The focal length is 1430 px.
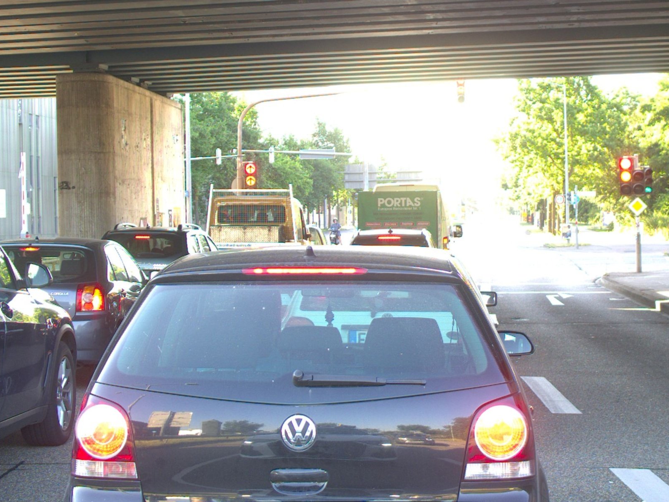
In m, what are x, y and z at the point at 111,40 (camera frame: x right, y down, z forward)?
(-4.21, -3.95, 27.12)

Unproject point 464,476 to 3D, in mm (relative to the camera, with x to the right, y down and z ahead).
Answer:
(396, 682, 4359)

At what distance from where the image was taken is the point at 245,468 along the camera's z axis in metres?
4.34

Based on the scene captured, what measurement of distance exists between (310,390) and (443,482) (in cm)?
49

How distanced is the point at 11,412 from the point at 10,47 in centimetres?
2046

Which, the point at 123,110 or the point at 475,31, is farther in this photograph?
the point at 123,110

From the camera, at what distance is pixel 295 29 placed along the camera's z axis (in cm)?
2610

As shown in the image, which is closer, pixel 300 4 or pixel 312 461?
pixel 312 461

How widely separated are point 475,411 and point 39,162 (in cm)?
7238

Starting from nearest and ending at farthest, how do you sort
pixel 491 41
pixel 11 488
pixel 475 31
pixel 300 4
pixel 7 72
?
pixel 11 488, pixel 300 4, pixel 475 31, pixel 491 41, pixel 7 72

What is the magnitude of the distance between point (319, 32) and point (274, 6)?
3.38 meters

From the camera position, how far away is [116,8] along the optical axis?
74.8 feet

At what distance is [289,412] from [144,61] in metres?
27.0

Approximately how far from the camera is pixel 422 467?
14.4 feet

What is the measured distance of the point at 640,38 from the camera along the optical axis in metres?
28.1

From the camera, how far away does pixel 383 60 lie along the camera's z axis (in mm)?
31445

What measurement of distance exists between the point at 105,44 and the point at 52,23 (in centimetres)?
374

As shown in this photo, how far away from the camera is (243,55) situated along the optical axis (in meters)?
30.1

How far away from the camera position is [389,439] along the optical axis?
4353 mm

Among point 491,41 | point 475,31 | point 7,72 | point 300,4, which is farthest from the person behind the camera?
point 7,72

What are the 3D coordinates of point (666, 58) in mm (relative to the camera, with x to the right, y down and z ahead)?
(7422, -4274, 31922)

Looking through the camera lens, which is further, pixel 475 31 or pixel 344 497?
pixel 475 31

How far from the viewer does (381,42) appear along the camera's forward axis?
29573 millimetres
